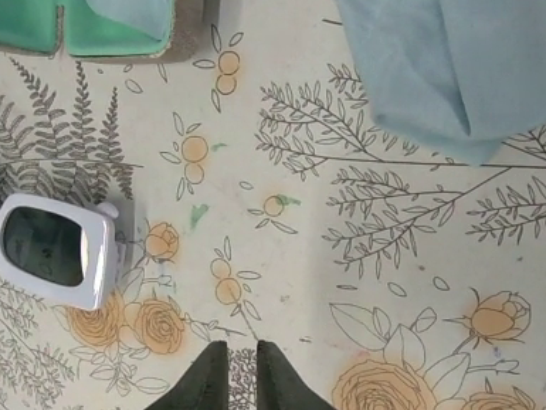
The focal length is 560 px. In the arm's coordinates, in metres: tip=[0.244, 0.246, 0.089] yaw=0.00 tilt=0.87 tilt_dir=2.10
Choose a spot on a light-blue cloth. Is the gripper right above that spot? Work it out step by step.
Light-blue cloth: pixel (474, 53)
Going straight down, the gripper lands at: (341, 309)
Error right in the image ≈ 0.046 m
Error up in the image ≈ 0.085 m
Image right, in the arm's axes = (cos(yaw), sin(yaw)) = (cos(0.00), sin(0.00)) = (1.000, 0.000)
Image up, in the arm's axes = (-sin(yaw), cos(yaw)) = (0.000, 1.000)
Move = error right · image right + error up · image up = 0.046 · (1.000, 0.000) + 0.085 · (0.000, 1.000) = (0.046, 0.085) m
Goal = tip + move = (0.244, 0.246) + (0.046, 0.085) = (0.290, 0.331) m
Distance to move = √(0.046² + 0.085²) = 0.097 m
Lined up (within 0.02 m)? 0.097 ≥ 0.02, so no
